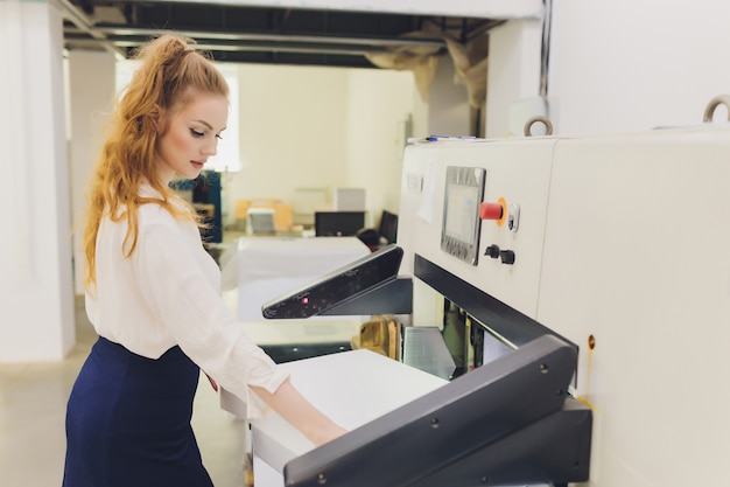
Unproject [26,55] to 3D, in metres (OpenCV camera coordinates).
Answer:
(-1.94, -1.08, 3.65)

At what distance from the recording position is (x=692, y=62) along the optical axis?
97.8 inches

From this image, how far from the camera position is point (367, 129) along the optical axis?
8.79m

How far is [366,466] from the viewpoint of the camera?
0.78 m

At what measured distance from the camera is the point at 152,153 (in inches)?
44.3

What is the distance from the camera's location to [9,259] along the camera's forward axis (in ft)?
12.4

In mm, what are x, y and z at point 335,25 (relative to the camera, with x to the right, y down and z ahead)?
(-233, -1712, 5000)

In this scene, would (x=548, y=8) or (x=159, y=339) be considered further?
(x=548, y=8)

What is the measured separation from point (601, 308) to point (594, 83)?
2600 mm

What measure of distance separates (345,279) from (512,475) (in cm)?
82

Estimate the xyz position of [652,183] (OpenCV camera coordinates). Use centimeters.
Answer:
(34, -7, 75)

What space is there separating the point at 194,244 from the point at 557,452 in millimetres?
667

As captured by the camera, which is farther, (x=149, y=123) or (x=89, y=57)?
(x=89, y=57)

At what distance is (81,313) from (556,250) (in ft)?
16.6

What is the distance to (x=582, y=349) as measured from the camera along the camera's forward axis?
0.88 metres

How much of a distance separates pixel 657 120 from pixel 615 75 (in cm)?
38

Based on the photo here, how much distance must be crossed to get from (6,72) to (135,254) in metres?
3.20

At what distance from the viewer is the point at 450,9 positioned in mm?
3426

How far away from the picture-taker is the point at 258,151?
409 inches

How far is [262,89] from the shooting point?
33.8 feet

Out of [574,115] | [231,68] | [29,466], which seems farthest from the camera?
[231,68]

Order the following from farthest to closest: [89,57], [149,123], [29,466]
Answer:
[89,57] > [29,466] > [149,123]

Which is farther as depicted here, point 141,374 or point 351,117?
point 351,117
